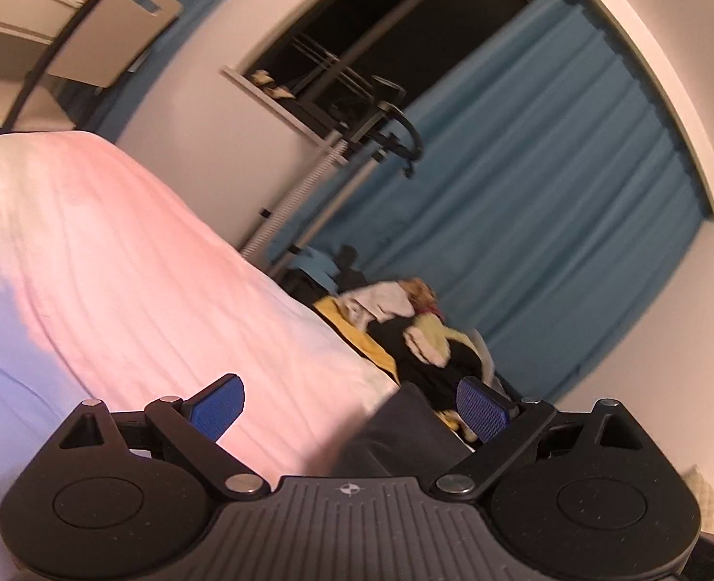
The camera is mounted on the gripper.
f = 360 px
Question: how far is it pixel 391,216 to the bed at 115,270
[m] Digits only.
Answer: 1.31

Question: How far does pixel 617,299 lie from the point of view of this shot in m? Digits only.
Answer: 1.65

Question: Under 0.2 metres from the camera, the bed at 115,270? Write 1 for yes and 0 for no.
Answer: 0

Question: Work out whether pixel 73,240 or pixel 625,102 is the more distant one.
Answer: pixel 625,102

